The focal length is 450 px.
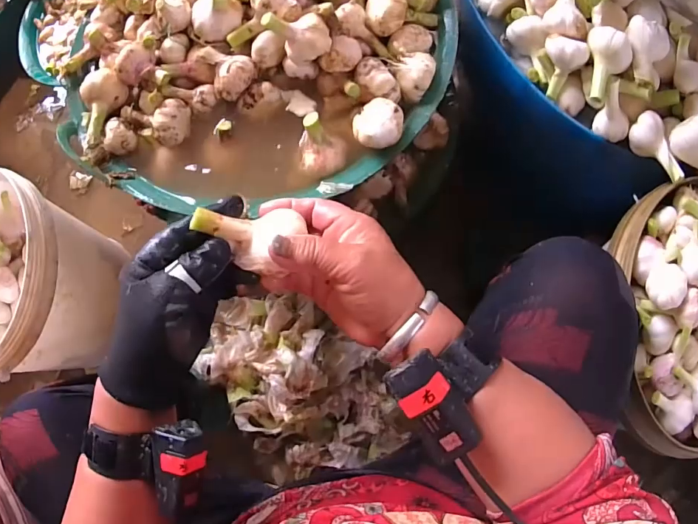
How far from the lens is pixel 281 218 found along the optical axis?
1.026 ft

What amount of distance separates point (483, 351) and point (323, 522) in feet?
0.532

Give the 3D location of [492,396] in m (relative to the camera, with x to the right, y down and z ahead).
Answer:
(0.097, 0.089, 0.281)

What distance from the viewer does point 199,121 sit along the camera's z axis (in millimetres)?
490

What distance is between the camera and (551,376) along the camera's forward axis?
302 millimetres

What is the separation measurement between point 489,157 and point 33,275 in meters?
0.693

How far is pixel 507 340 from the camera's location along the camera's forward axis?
333 millimetres

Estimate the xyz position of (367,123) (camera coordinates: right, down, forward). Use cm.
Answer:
(2.0, -13.6, 43.6)

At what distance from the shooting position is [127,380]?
274 millimetres

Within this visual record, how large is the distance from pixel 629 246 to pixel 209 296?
409 mm

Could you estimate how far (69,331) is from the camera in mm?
562

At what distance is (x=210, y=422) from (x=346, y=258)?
1.637ft

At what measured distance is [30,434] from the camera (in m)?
0.326

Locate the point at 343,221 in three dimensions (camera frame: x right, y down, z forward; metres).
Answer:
(-0.004, -0.028, 0.321)

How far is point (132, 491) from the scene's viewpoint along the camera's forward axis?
0.260 m

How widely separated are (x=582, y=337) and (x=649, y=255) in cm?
17.2

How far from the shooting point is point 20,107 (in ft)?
3.035
